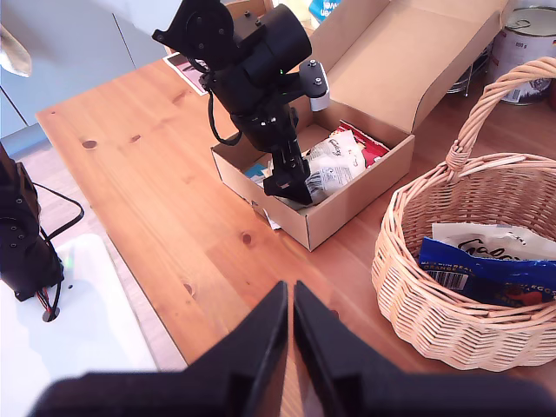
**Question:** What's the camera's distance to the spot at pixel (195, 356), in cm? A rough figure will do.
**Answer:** Around 42cm.

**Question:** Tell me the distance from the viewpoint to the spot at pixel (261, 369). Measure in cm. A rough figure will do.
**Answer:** The depth is 8cm.

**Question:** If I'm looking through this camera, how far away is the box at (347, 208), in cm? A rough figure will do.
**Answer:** Roughly 50cm from the viewpoint.

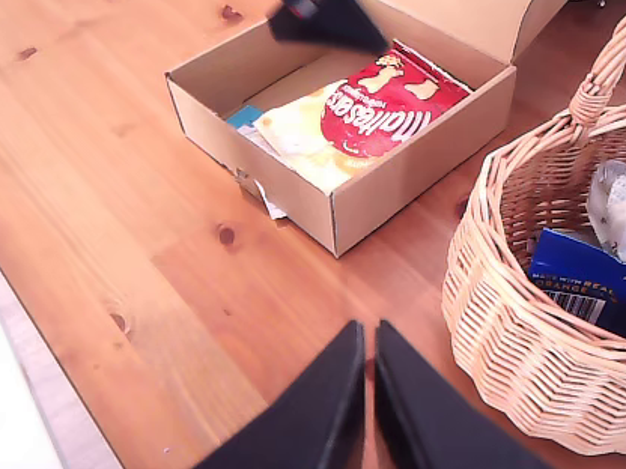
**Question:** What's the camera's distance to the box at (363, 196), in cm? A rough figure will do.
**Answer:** Around 47cm.

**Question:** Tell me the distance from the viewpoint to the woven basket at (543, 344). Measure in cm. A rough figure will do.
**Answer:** The depth is 32cm.

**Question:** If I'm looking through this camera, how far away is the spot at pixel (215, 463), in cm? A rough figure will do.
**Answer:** Roughly 8cm from the viewpoint.

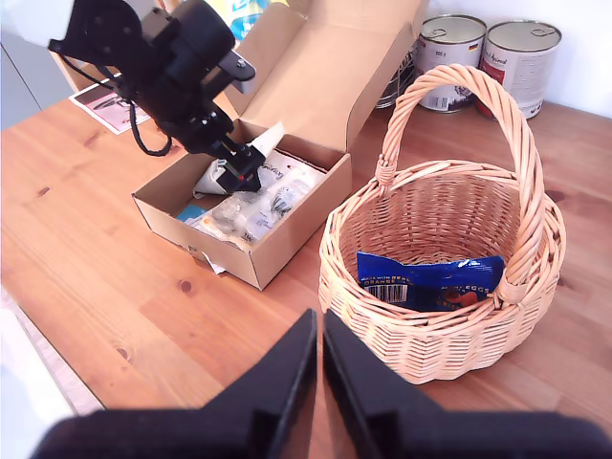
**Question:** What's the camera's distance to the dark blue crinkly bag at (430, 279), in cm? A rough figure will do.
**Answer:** Around 33cm.

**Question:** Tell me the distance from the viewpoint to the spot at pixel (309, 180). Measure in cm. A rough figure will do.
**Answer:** The depth is 57cm.

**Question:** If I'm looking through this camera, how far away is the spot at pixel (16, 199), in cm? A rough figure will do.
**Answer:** Roughly 67cm from the viewpoint.

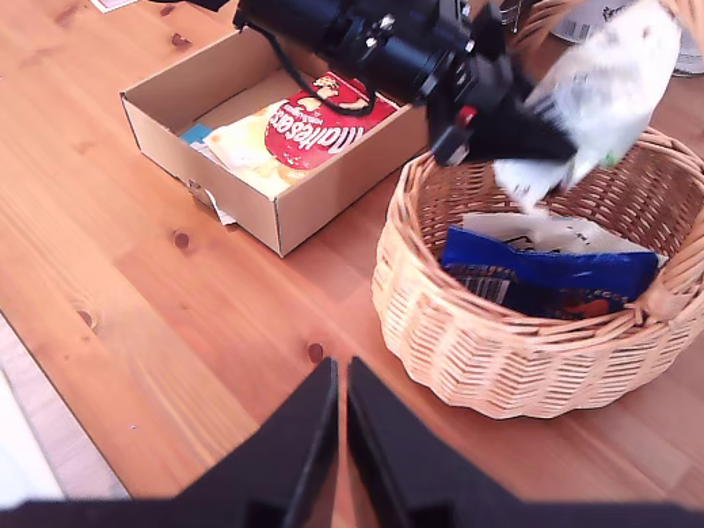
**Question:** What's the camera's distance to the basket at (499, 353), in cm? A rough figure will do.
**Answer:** Around 33cm.

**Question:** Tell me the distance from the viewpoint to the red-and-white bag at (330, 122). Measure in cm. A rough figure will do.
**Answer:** The depth is 56cm.

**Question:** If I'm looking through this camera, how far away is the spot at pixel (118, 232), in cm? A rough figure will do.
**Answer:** Roughly 52cm from the viewpoint.

